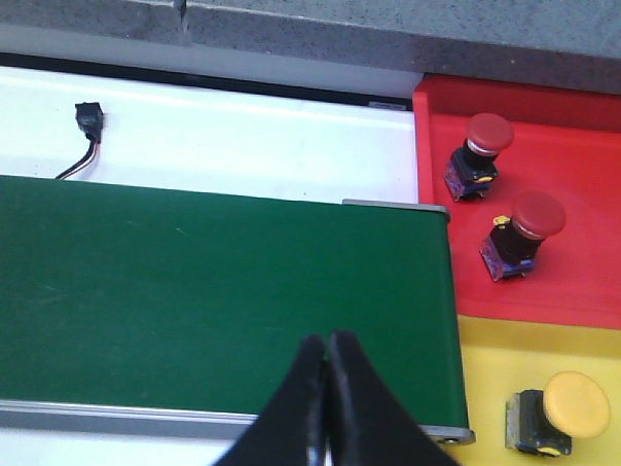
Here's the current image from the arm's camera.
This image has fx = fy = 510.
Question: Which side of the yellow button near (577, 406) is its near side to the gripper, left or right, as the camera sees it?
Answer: left

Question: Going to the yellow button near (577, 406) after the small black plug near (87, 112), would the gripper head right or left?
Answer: right

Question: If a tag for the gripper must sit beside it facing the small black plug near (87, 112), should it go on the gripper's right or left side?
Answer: left

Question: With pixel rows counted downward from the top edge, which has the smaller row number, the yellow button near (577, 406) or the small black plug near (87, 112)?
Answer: the small black plug

